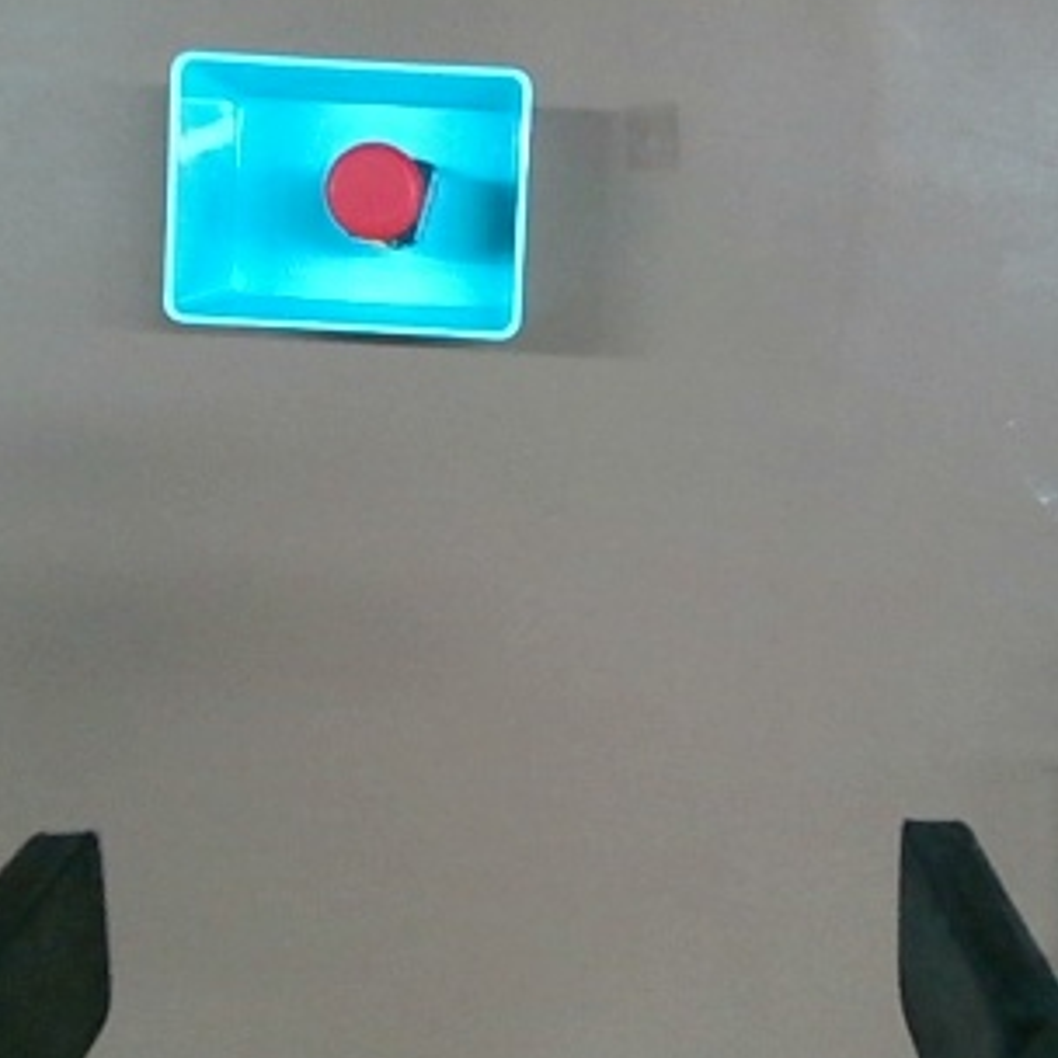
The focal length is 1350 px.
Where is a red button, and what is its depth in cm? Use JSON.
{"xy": [381, 186], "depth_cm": 52.5}
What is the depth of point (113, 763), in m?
0.624
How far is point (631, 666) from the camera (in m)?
0.624
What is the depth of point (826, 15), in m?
0.606
